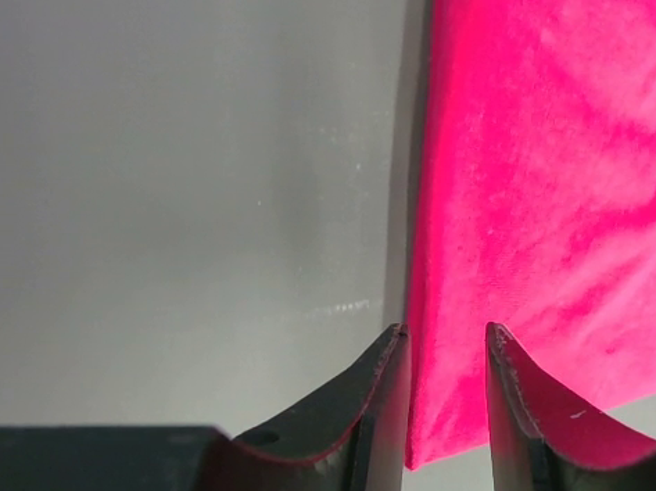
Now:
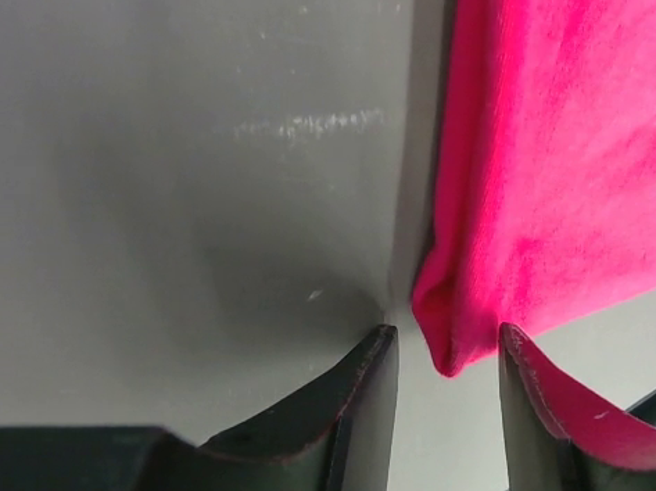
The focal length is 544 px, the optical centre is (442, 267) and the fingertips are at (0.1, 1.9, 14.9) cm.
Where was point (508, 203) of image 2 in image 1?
[447, 356]
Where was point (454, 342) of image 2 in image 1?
[415, 446]
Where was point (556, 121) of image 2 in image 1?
[483, 305]
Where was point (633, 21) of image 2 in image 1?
[526, 248]
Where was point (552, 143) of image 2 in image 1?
[481, 318]
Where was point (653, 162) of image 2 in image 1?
[562, 328]
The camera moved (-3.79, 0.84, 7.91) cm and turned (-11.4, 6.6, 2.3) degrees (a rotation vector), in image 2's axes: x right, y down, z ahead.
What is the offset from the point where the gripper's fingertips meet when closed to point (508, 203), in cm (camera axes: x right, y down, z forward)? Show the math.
In image 1: (447, 356)
Lens distortion: small
With the camera's turn undone = (447, 356) rotated by (11.4, -6.6, -2.3) degrees = (386, 248)
Shift in x = 386 - 508 = -122 px
Pixels from centre = 386 - 442 = -56 px
Depth = (focal length × move right - pixels from centre × move ahead) / shift = (544 × (-3.79) - (-56) × 7.91) / (-122) = (-2061.76 - (-442.96)) / (-122) = -1618.8 / (-122) = 13.3 cm
Right of the camera = (x - centre x) × depth / focal length = (508 - 442) × 13.3 / 544 = 1.6 cm
Down from the camera = (y - centre y) × depth / focal length = (203 - 267) × 13.3 / 544 = -1.6 cm
Offset = (right, down, depth) - fingertips = (1.6, -1.6, 13.3) - (0.1, 1.9, 14.9) = (1.5, -3.5, -1.6) cm
Would closing now pinch that exact spot? no
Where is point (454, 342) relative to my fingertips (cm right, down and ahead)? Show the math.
In image 1: (415, 446)
Lens distortion: small
With the camera's turn undone = (415, 446) rotated by (11.4, -6.6, -2.3) degrees = (359, 335)
Shift in x = 359 - 454 = -95 px
Pixels from centre = 359 - 442 = -83 px
Depth = (focal length × move right - pixels from centre × move ahead) / shift = (544 × (-3.79) - (-83) × 7.91) / (-95) = (-2061.76 - (-656.53)) / (-95) = -1405.23 / (-95) = 14.8 cm
Right of the camera = (x - centre x) × depth / focal length = (454 - 442) × 14.8 / 544 = 0.3 cm
Down from the camera = (y - centre y) × depth / focal length = (342 - 267) × 14.8 / 544 = 2.0 cm
Offset = (right, down, depth) - fingertips = (0.3, 2.0, 14.8) - (0.1, 1.9, 14.9) = (0.2, 0.1, -0.1) cm
Would closing now pinch that exact spot? yes
